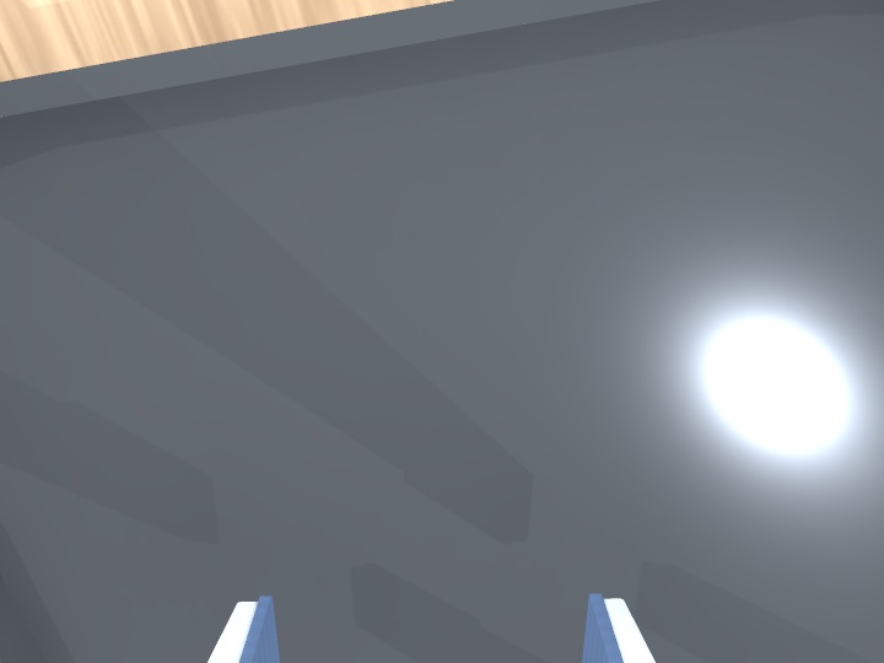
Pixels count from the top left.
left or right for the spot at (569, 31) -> Right, as far as I can tell.
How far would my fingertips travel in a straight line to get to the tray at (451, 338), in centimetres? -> About 5.2 centimetres.
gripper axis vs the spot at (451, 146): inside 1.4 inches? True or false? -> false
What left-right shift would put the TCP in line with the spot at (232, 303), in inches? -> Close to 1.4 inches to the left.
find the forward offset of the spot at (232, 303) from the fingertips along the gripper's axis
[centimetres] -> The spot at (232, 303) is 1.9 centimetres ahead.
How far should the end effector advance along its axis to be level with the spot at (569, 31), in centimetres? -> Roughly 1.7 centimetres.
